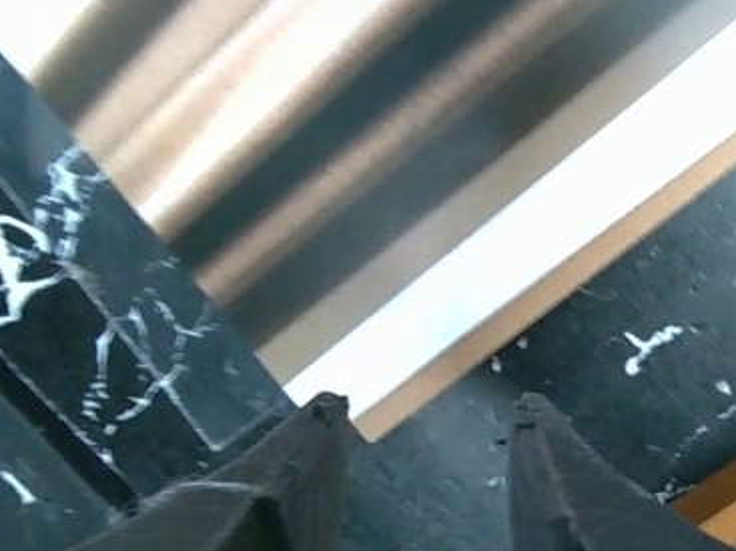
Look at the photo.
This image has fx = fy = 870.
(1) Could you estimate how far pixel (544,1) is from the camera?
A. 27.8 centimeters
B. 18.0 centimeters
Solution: B
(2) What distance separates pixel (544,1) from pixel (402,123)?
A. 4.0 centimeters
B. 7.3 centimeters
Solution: A
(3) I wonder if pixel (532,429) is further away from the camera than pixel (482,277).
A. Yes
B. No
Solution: B
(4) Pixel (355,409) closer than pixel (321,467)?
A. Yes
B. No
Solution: B
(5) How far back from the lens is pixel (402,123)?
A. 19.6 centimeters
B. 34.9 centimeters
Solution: A
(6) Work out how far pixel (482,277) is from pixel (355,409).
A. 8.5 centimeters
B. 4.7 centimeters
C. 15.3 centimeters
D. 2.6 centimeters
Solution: B
